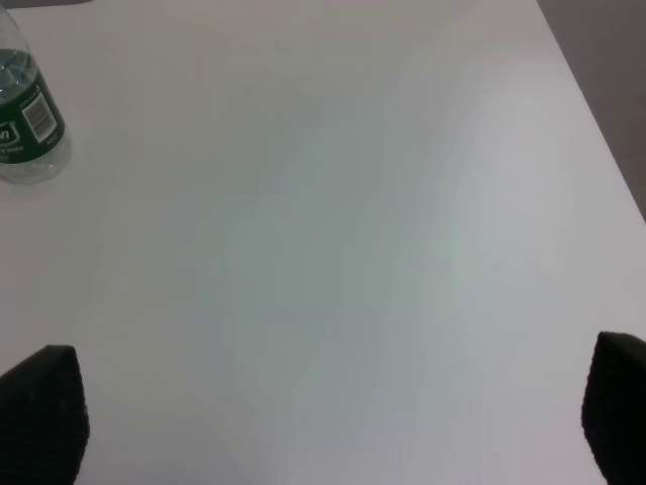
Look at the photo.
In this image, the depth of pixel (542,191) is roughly 0.451m.
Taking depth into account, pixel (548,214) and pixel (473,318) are 0.108m apart.
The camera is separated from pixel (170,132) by 0.483m.
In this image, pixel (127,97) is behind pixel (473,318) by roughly 0.121m.
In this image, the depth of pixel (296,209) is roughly 0.438m.
